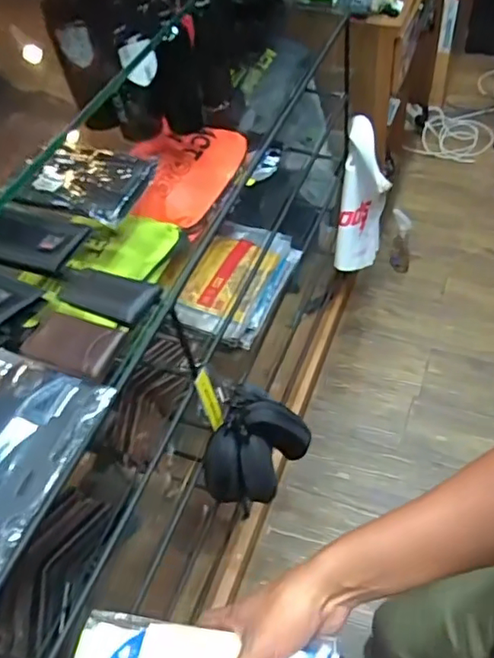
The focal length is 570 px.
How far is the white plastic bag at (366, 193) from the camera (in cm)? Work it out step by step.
Edges: (368, 118), (350, 272)
Physical span ~ 40.9 cm
Span in the image = sqrt((368 - 350)**2 + (272 - 118)**2) = 155 px
Depth = focal length * physical span / span in the image = 570 * 40.9 / 155 = 150.4 cm
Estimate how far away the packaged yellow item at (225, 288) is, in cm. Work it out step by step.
Edges: (265, 230), (206, 333)
Physical span ~ 23.2 cm
Span in the image = sqrt((265 - 206)**2 + (333 - 230)**2) = 119 px
Depth = focal length * physical span / span in the image = 570 * 23.2 / 119 = 111.1 cm
